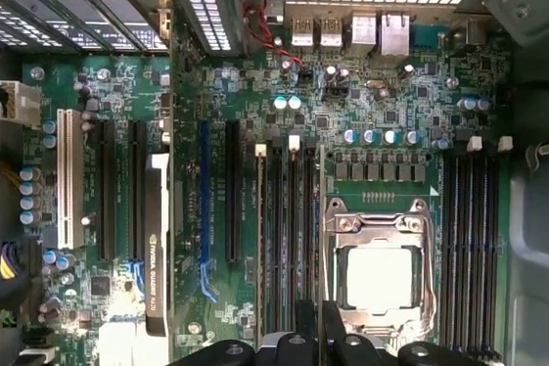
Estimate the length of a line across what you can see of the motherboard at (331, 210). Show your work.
Physical size ≈ 31.3 cm
Endpoints: (36, 236), (507, 195)
Size in the image = √((507 − 36)² + (236 − 195)²) = 473 px
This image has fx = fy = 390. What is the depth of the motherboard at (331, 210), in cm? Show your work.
Depth = focal length × physical size / size in the image = 390 × 31.3 / 473 = 25.8 cm
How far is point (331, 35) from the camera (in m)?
0.236
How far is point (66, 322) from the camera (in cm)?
25.0
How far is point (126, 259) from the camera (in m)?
0.252
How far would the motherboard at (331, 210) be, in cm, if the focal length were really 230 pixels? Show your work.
Depth = focal length × physical size / size in the image = 230 × 31.3 / 473 = 15.2 cm
